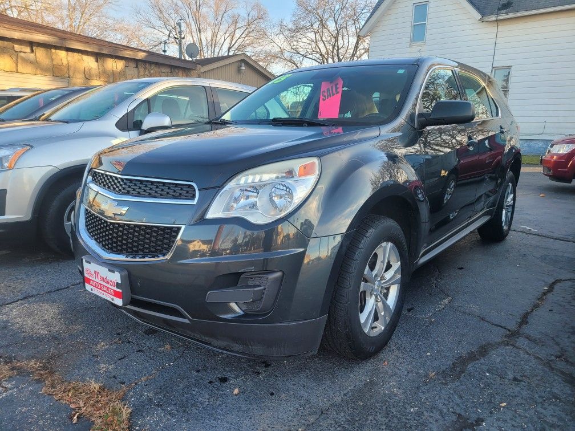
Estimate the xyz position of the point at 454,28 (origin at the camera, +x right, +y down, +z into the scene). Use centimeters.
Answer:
(663, -739, 1694)

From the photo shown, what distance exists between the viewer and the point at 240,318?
186 centimetres

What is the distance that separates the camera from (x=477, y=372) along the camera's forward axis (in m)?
2.26

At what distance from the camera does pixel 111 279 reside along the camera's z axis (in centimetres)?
203

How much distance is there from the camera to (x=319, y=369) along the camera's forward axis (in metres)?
2.29

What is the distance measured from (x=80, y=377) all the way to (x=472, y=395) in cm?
195

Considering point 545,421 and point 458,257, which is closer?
point 545,421

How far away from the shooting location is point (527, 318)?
2.91m

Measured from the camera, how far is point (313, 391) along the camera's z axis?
2.11 metres

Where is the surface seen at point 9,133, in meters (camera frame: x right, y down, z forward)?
(-2.30, -0.68, 3.54)

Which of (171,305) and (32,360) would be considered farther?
(32,360)

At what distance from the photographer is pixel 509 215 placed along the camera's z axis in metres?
4.77

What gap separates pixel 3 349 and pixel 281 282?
5.76ft

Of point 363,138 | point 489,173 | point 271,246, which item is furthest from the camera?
point 489,173

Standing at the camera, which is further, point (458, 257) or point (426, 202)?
point (458, 257)

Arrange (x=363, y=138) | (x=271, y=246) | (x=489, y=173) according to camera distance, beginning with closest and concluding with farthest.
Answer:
(x=271, y=246) < (x=363, y=138) < (x=489, y=173)

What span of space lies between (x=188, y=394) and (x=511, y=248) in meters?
3.84

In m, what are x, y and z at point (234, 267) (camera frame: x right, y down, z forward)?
(-0.22, 0.22, 1.80)

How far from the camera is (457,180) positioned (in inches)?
123

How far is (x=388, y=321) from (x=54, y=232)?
2951mm

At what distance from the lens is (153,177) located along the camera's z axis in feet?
6.57

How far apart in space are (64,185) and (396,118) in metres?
2.87

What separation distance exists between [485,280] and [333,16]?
1420 inches
